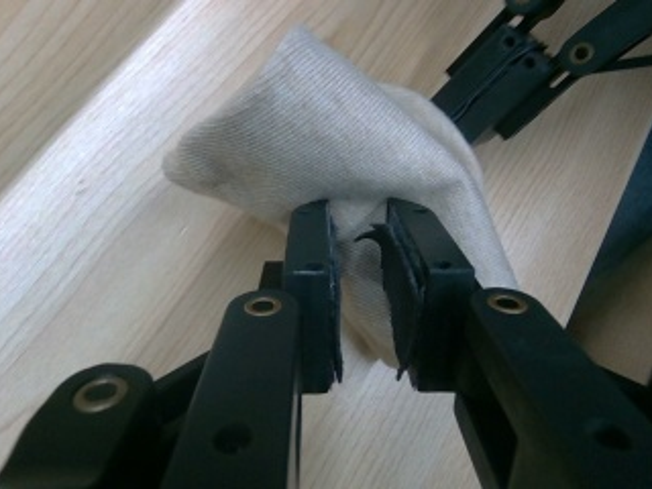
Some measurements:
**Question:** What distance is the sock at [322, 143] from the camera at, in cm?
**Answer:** 8.3 cm or so.

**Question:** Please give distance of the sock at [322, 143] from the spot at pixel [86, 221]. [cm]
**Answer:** Roughly 8.2 cm.

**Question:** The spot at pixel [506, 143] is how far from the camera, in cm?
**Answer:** Approximately 16.0 cm.

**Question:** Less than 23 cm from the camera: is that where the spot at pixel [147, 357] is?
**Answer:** yes

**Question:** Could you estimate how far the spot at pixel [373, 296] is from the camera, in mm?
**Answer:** It's about 97 mm away.

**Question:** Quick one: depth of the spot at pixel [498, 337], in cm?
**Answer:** About 5.9 cm from the camera.

